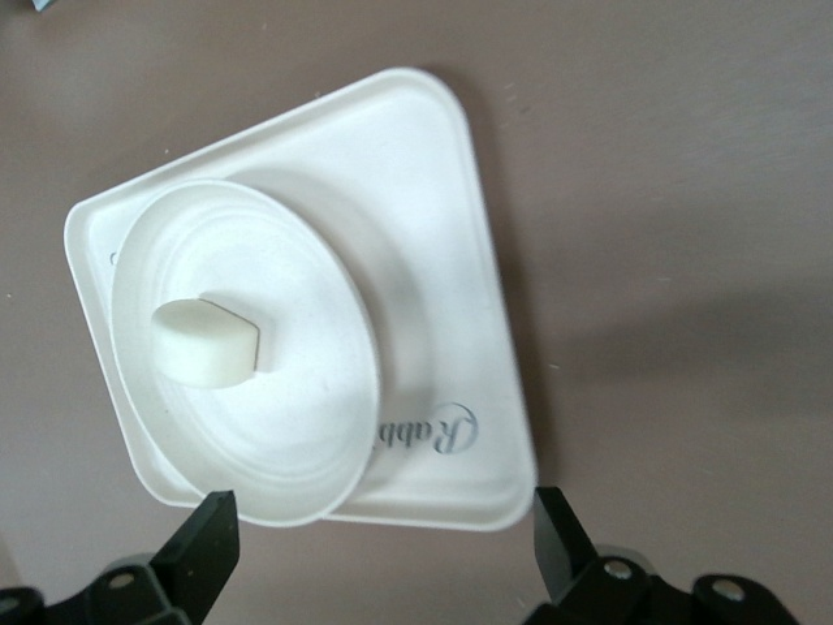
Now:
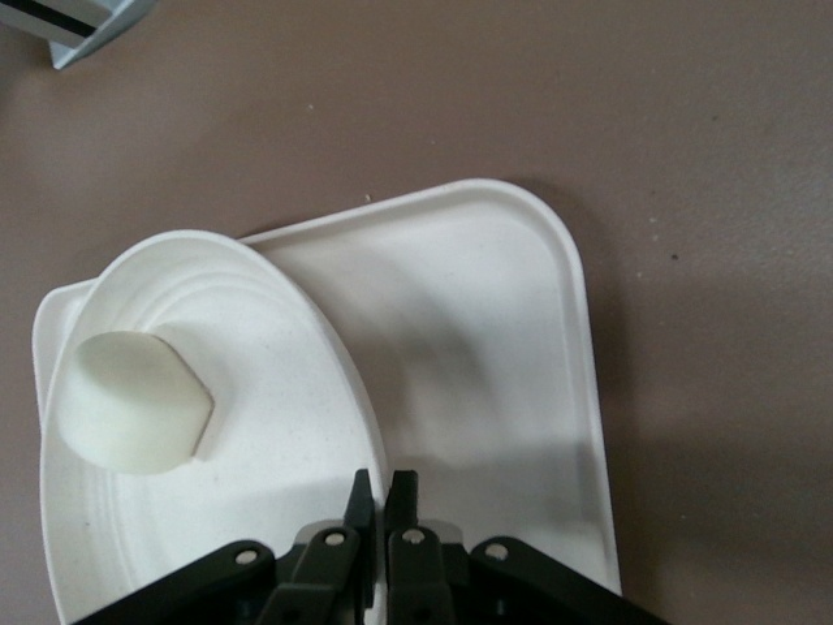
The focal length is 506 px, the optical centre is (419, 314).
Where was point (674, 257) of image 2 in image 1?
[528, 109]
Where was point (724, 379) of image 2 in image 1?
[562, 188]
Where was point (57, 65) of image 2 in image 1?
[38, 7]
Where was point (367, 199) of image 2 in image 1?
[317, 94]
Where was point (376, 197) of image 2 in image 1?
[323, 90]
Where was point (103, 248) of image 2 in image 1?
[112, 164]
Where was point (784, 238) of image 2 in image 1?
[590, 86]
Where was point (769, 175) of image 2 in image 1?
[579, 42]
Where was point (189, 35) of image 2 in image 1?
out of view
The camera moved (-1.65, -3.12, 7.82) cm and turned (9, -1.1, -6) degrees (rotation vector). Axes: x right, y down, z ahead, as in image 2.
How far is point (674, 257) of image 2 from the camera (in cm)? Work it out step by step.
Same point in image 1: (528, 109)
Lens distortion: small
With the camera's turn undone = (528, 109) rotated by (-9, 1.1, 6) degrees = (549, 208)
Shift in x = 549 - 674 = -125 px
Pixels from centre = 549 - 419 = 130 px
Depth = (focal length · move right - pixels from centre · move ahead) / shift = (506 · (-1.65) - 130 · 7.82) / (-125) = (-834.9 - 1016.6) / (-125) = -1851.5 / (-125) = 14.8 cm
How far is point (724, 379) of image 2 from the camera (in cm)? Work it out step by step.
Same point in image 1: (562, 188)
Lens distortion: small
With the camera's turn undone = (562, 188) rotated by (-9, 1.1, 6) degrees = (577, 285)
Shift in x = 577 - 724 = -147 px
Pixels from centre = 577 - 419 = 158 px
Depth = (focal length · move right - pixels from centre · move ahead) / shift = (506 · (-1.65) - 158 · 7.82) / (-147) = (-834.9 - 1235.56) / (-147) = -2070.46 / (-147) = 14.1 cm
